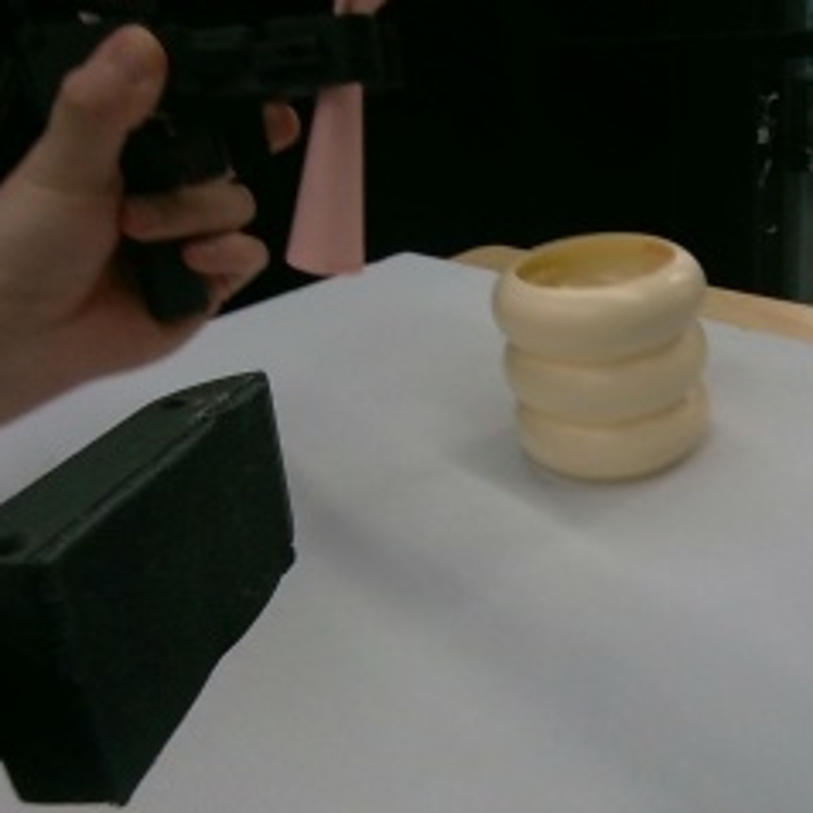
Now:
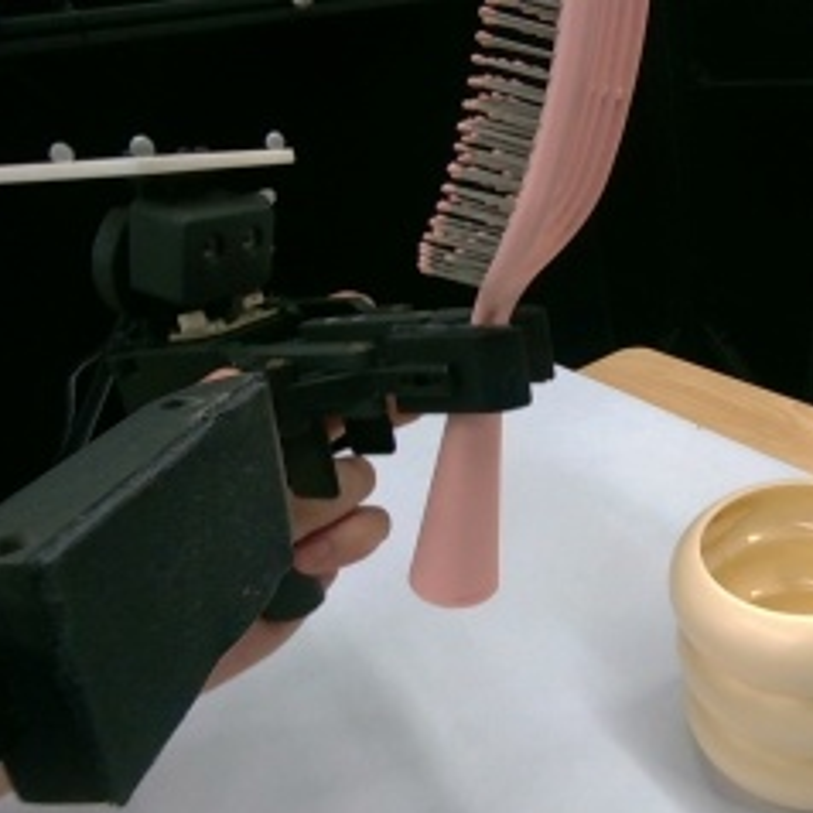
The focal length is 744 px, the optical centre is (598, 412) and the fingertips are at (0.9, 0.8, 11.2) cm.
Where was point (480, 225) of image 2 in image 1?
out of view
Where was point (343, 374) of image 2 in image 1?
[228, 43]
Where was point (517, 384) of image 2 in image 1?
[372, 64]
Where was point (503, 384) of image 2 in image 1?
[362, 61]
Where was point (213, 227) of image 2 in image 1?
out of view
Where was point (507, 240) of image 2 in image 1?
out of view
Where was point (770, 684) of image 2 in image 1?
[578, 355]
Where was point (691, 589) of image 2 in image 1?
[512, 297]
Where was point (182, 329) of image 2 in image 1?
[83, 21]
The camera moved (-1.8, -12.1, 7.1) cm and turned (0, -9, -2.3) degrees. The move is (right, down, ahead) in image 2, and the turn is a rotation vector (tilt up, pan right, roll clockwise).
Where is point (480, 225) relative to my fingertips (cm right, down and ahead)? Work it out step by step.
In image 1: out of view, so can't triangulate
Depth by eye ≈ 20.1 cm
Right of the camera = (x - centre x) * depth / focal length = (480 - 598) * 20.1 / 744 = -3.2 cm
Down from the camera = (y - centre y) * depth / focal length = (225 - 412) * 20.1 / 744 = -5.1 cm
Offset = (right, down, depth) - fingertips = (-3.2, -5.1, 20.1) - (0.9, 0.8, 11.2) = (-4.1, -5.9, 8.9) cm
Is that point where the fingertips would close? no
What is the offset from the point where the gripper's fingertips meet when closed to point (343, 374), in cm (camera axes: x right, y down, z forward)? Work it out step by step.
In image 1: (228, 43)
Lens distortion: small
Without the rotation = (228, 43) rotated by (0, 9, 2.3) degrees = (378, 54)
Shift in y = 54 - 374 = -320 px
Pixels from centre = 54 - 412 = -358 px
Depth = (focal length * move down - pixels from centre * move ahead) / shift = (744 * (-12.1) - (-358) * 7.1) / (-320) = (-9002.4 - (-2541.8)) / (-320) = -6460.6 / (-320) = 20.2 cm
Right of the camera = (x - centre x) * depth / focal length = (343 - 598) * 20.2 / 744 = -6.9 cm
Down from the camera = (y - centre y) * depth / focal length = (374 - 412) * 20.2 / 744 = -1.0 cm
Offset = (right, down, depth) - fingertips = (-6.9, -1.0, 20.2) - (0.9, 0.8, 11.2) = (-7.8, -1.8, 9.0) cm
Is that point where the fingertips would close? no
